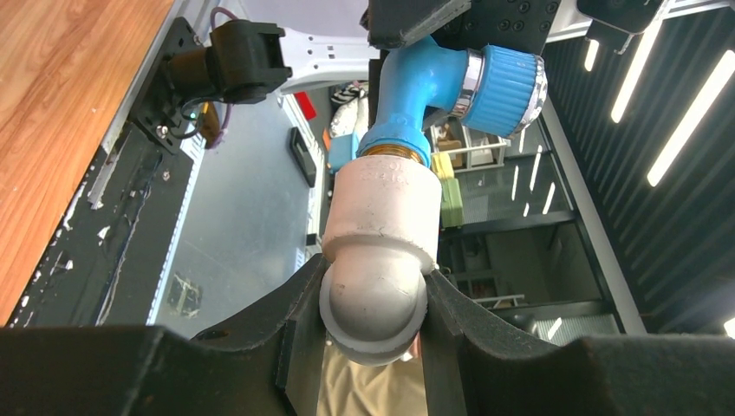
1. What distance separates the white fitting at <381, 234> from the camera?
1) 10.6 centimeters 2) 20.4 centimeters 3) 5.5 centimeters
1) 10.6 centimeters
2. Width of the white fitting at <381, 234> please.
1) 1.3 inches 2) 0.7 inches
1) 1.3 inches
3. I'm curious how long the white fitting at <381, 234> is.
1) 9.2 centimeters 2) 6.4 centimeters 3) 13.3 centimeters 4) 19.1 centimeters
2) 6.4 centimeters
